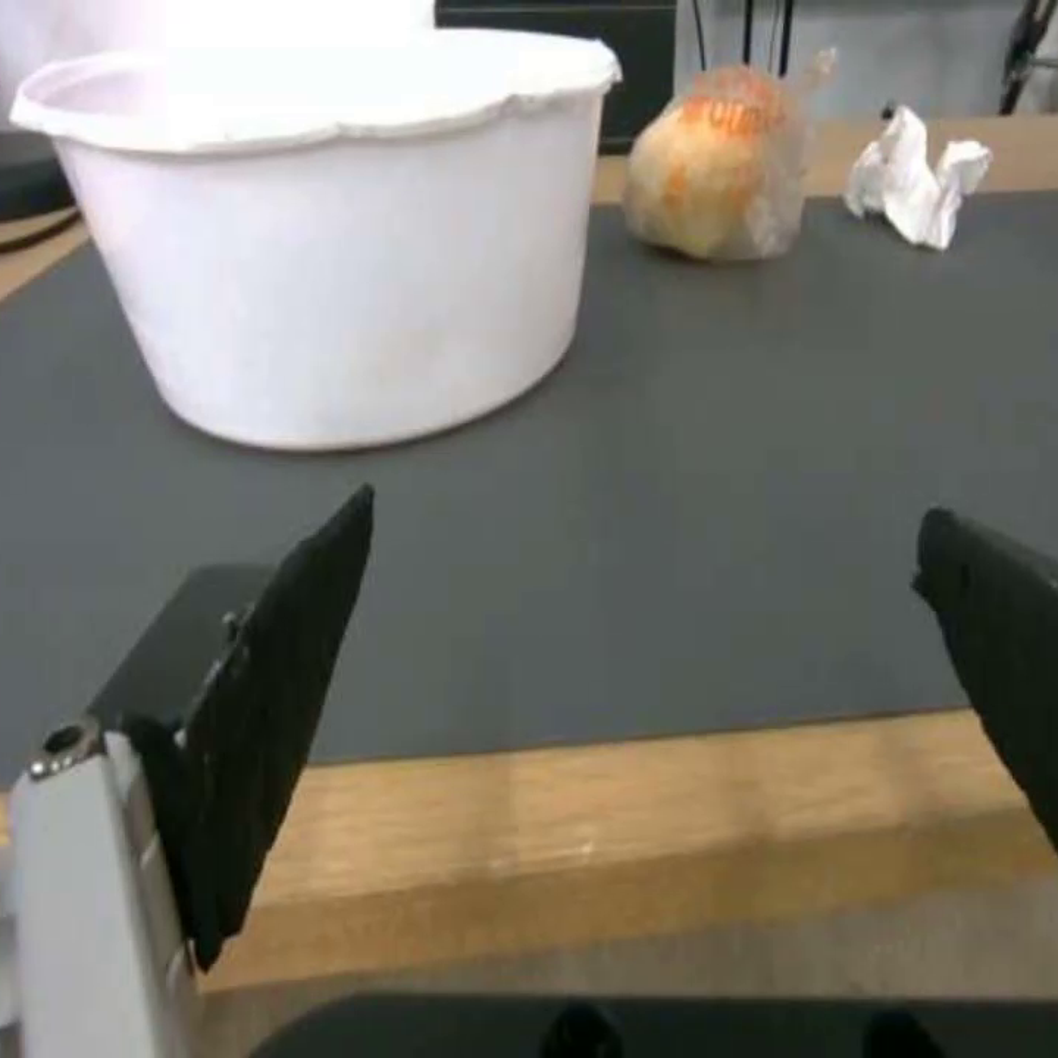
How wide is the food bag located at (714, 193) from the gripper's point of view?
~9.5 centimetres
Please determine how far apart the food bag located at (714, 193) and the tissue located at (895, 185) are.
~14.0 centimetres
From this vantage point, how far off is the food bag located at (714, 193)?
~38.3 centimetres
